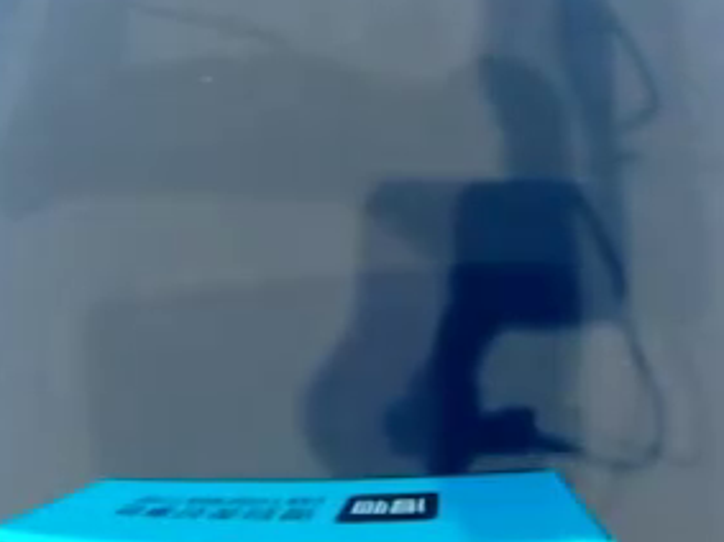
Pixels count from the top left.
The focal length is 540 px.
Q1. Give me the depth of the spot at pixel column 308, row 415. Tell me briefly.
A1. About 37.3 cm.

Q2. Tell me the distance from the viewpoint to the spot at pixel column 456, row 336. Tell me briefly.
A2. I'd say 36.3 cm.

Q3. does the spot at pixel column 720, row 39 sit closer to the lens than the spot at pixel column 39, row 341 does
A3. Yes

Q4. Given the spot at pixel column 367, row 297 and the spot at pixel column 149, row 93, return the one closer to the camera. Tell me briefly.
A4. the spot at pixel column 367, row 297

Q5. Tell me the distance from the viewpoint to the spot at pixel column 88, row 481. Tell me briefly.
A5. Approximately 39.8 cm.

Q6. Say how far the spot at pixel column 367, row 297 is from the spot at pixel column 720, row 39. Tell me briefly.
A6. My estimate is 36.8 cm.

